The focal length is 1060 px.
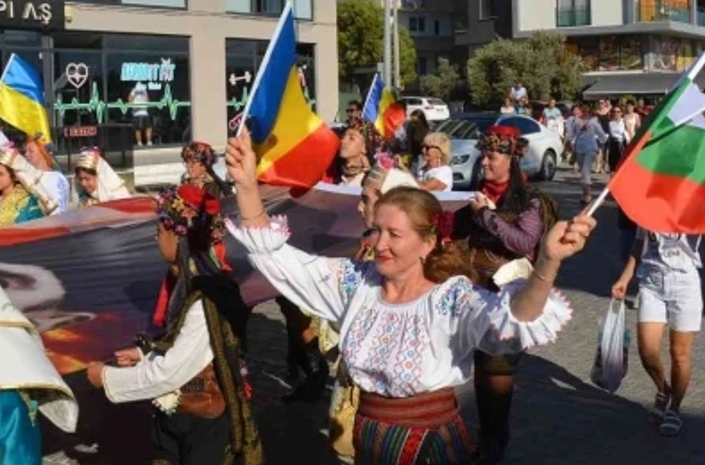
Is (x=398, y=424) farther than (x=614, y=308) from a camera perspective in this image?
No

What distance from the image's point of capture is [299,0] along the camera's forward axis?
29.4 meters

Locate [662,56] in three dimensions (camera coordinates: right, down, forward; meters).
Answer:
(17.04, -9.67, 57.46)

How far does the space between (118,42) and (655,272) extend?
802 inches

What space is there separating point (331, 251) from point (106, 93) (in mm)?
18541

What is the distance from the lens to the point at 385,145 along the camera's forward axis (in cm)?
965

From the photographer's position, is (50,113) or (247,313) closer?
(247,313)

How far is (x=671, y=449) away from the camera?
635 centimetres

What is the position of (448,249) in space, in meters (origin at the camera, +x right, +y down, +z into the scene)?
(0.43, 0.08, 4.75)

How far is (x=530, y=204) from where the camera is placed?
6.07m

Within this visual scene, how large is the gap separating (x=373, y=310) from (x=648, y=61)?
55.9 metres

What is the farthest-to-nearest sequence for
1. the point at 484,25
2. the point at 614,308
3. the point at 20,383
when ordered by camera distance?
the point at 484,25 → the point at 614,308 → the point at 20,383

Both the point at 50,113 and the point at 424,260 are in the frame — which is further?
the point at 50,113

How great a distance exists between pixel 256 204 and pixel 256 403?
3.71 m

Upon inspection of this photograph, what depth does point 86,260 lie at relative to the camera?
6.43 metres

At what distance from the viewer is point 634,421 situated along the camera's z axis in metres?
6.92

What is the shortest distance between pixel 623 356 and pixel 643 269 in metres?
0.60

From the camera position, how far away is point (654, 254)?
6.62 metres

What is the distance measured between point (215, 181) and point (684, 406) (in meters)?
3.73

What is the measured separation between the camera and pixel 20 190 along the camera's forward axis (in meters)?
8.37

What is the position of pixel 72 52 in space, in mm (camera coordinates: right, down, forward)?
(-6306, -4059, 24041)

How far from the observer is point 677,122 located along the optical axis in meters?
4.04

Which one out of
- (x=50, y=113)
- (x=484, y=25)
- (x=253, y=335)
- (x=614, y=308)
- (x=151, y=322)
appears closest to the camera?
(x=151, y=322)
